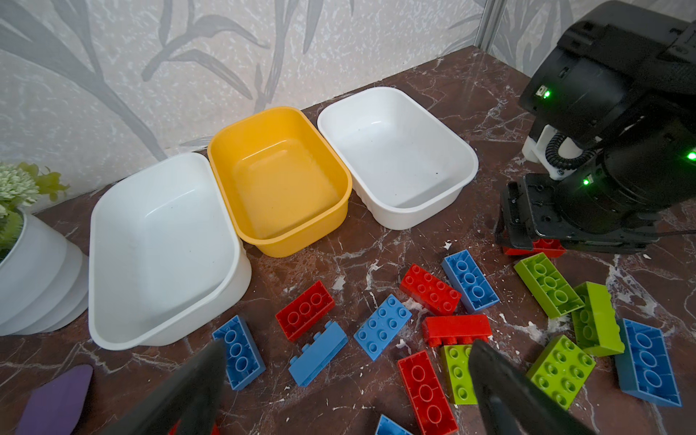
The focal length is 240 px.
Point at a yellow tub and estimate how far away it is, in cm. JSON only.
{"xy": [281, 174], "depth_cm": 42.8}
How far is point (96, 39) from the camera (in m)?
0.35
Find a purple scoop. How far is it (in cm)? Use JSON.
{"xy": [56, 401], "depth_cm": 26.0}
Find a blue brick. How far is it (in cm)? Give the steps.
Position in the image: (378, 331)
Edge pixels: (363, 348), (402, 304)
Size in the image = √((402 - 363)² + (348 - 304)²) = 59 px
Physical size ≈ 6.3 cm
Depth = focal length · physical size / size in the image = 240 · 6.3 / 59 = 25.6 cm
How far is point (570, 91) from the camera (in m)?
0.17
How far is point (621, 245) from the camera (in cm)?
22.5
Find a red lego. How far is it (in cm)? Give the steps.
Position in the image: (429, 402)
Edge pixels: (410, 402), (442, 389)
Size in the image = √((442 - 410)² + (402 - 389)²) = 35 px
Physical size ≈ 3.3 cm
Depth = focal length · physical size / size in the image = 240 · 3.3 / 35 = 22.6 cm
